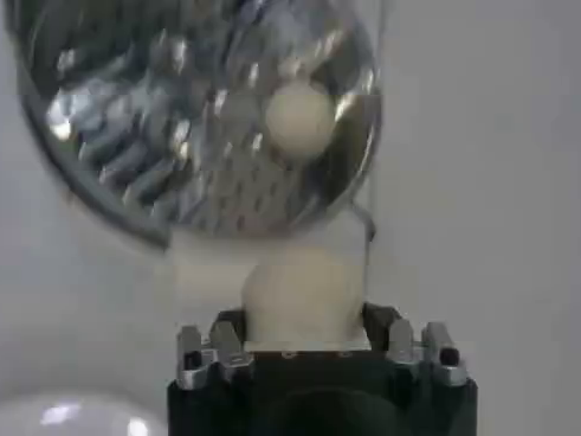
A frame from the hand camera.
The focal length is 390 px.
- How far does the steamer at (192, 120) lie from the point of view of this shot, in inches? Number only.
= 14.1
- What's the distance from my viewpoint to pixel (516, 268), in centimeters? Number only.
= 72.8
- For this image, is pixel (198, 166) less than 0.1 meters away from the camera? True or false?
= False.
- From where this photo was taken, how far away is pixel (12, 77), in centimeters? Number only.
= 43.3
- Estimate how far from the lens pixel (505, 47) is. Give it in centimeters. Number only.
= 74.8
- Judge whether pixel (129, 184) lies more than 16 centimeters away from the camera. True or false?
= True.
